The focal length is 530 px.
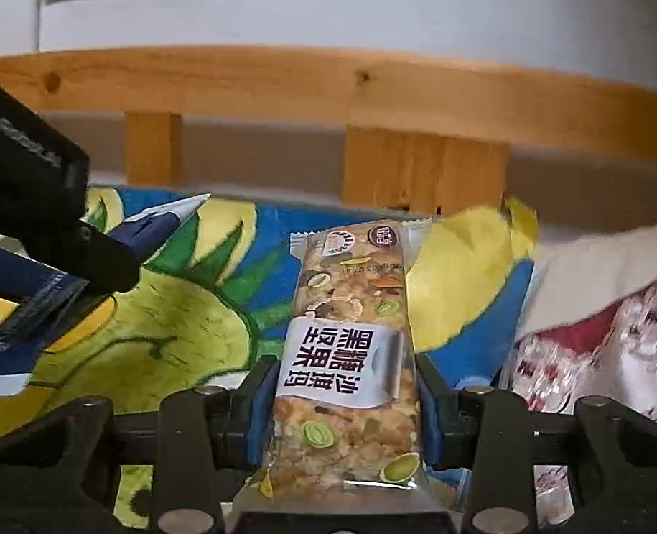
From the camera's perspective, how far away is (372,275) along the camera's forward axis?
15.4cm

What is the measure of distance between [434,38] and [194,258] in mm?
255

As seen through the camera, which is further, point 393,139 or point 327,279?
point 393,139

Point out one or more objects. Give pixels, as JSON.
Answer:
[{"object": "clear-wrapped nut bar", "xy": [350, 354]}]

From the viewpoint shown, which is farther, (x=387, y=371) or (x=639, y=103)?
(x=639, y=103)

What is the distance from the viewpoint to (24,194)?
12.4cm

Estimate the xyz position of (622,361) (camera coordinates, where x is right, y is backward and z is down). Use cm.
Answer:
(13.0, -21.1, 4.4)

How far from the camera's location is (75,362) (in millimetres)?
285

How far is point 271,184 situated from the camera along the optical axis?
419 millimetres

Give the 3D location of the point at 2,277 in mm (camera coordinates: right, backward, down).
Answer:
(-123, -176, 6)

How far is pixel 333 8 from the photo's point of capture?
0.412 m

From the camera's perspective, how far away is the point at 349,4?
40.7cm

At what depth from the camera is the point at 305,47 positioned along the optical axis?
0.368m

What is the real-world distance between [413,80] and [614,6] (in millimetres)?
193

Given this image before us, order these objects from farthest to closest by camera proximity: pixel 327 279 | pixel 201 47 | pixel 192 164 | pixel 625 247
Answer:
pixel 192 164 → pixel 201 47 → pixel 625 247 → pixel 327 279

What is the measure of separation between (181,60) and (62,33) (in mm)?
201

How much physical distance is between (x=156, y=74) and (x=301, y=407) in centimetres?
36.1

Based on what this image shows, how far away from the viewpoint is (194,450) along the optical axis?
76mm
